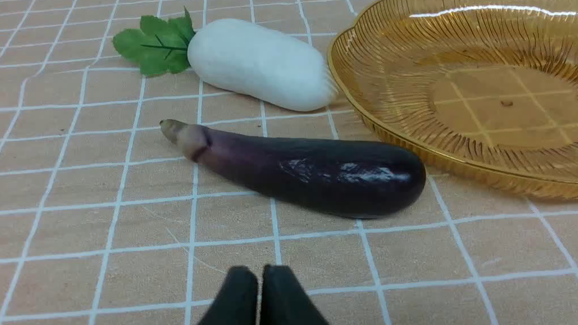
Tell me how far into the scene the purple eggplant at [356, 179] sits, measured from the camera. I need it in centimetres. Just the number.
27.8
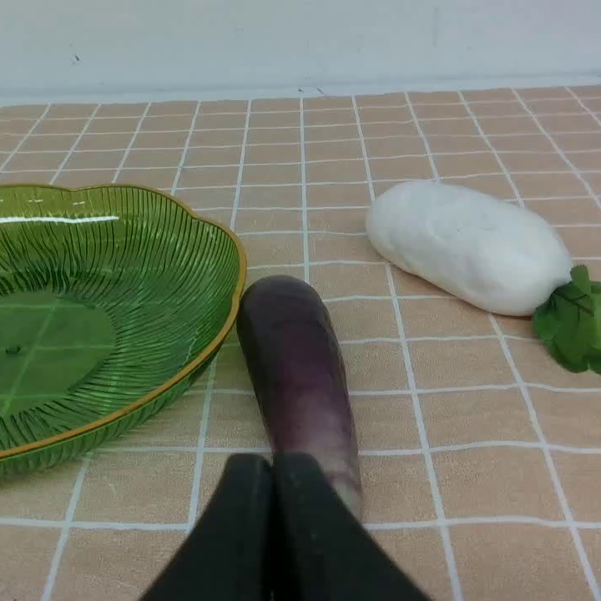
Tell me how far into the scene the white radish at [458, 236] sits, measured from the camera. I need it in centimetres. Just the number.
39.8
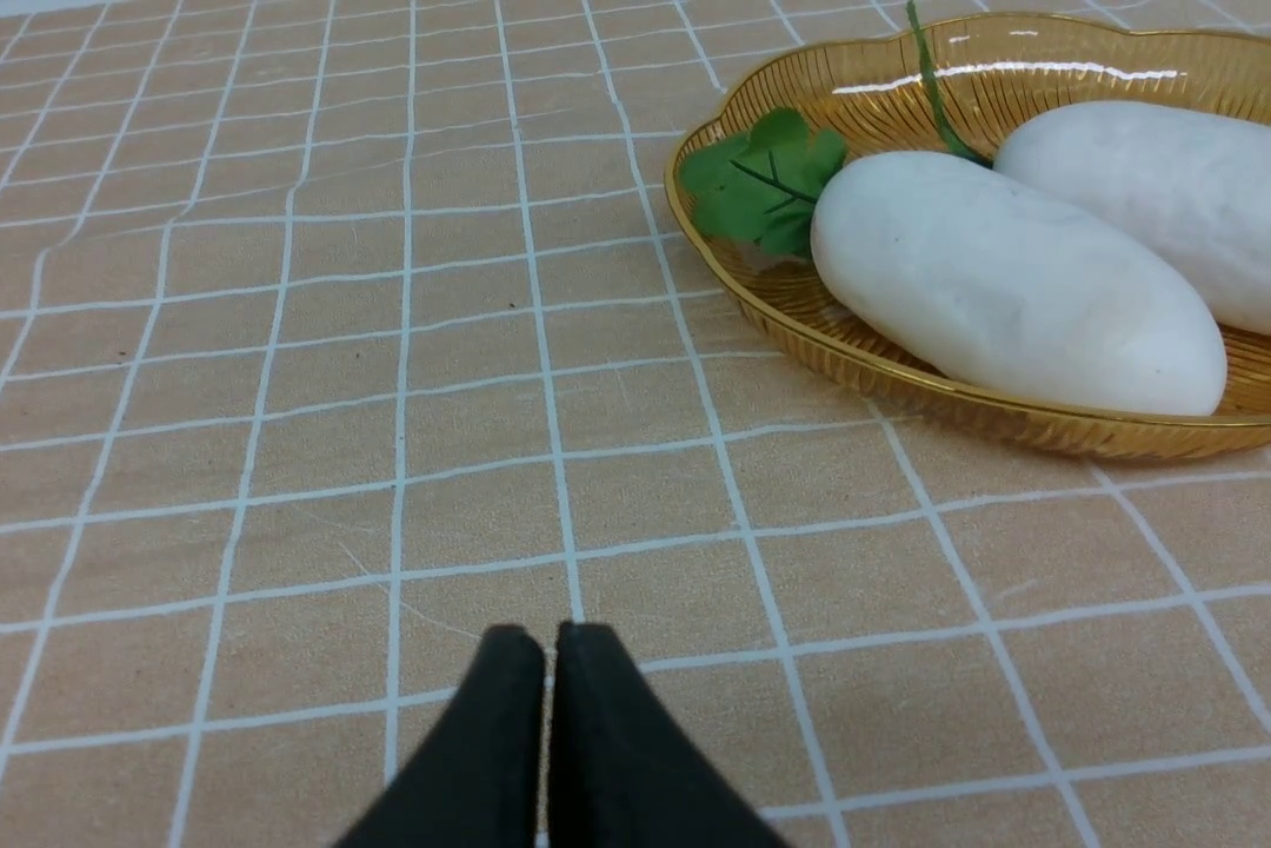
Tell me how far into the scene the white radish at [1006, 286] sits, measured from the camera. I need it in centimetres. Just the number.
28.8
